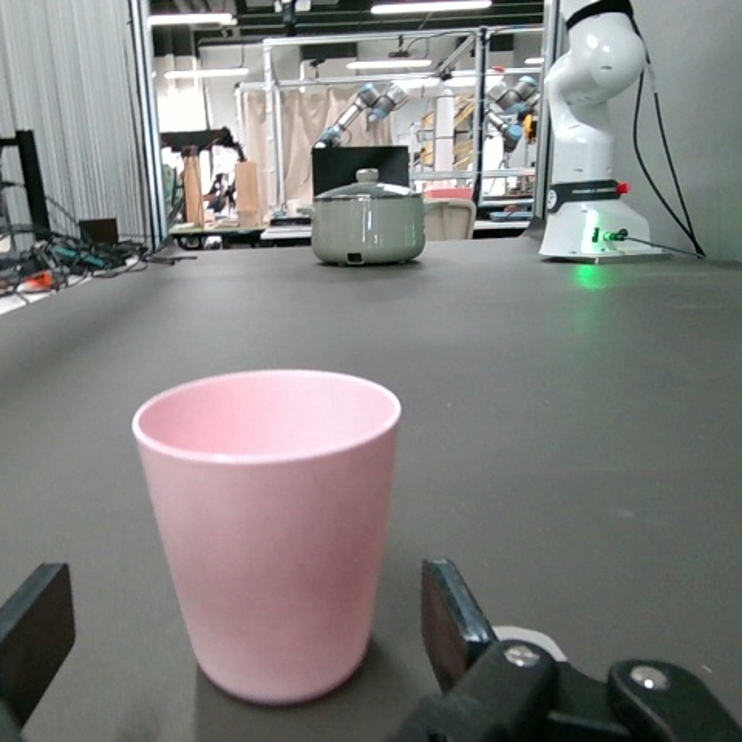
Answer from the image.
What about the cup at [269, 527], within 2 inches of the jaw tips? Write 1 for yes and 0 for no.
=> 1
